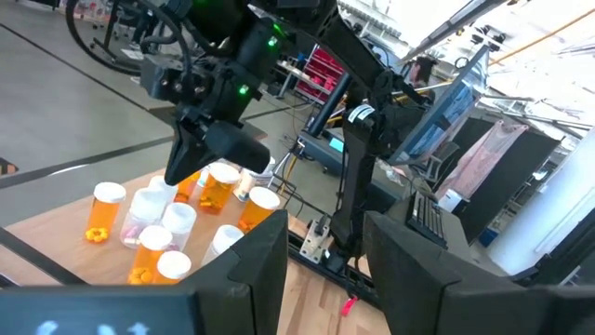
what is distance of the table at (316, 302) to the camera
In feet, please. 2.0 feet.
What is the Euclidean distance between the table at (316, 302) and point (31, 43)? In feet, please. 13.7 feet.
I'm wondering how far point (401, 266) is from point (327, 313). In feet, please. 1.9 feet.
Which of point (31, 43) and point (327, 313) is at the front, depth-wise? Point (327, 313).
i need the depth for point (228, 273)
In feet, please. 0.2 feet.
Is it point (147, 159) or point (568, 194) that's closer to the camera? Point (147, 159).
